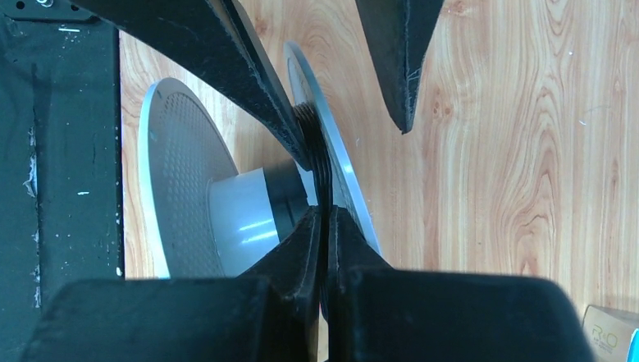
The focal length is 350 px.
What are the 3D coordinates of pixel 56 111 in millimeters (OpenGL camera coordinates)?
(-213, 57, -284)

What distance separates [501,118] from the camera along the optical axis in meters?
0.313

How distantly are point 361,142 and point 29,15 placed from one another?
28.3cm

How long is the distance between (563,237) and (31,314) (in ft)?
1.536

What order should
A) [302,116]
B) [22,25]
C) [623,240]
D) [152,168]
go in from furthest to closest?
1. [623,240]
2. [22,25]
3. [302,116]
4. [152,168]

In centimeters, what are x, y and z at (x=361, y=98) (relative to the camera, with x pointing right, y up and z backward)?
(3.6, 7.2, -30.4)

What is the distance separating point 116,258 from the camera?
0.297 meters

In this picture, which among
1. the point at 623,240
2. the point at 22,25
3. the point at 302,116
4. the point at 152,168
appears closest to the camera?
the point at 152,168

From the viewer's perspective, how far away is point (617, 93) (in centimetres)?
31.9

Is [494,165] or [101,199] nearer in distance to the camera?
[101,199]

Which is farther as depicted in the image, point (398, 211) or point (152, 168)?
point (398, 211)

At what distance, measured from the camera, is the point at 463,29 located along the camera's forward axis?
1.004 feet

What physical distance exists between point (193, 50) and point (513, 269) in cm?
33.7

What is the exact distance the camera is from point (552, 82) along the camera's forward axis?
0.314m

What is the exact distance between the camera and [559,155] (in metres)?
0.318

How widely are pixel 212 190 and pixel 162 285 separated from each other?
5.32 inches

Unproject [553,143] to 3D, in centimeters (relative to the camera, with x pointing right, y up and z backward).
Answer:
(21.5, 3.5, -31.7)

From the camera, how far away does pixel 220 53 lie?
8.5 centimetres

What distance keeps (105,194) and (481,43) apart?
1.144ft

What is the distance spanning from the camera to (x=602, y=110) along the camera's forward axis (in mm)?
319

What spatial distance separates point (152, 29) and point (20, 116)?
11.54 inches

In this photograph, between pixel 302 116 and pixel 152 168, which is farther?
pixel 302 116

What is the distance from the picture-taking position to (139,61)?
0.289 m
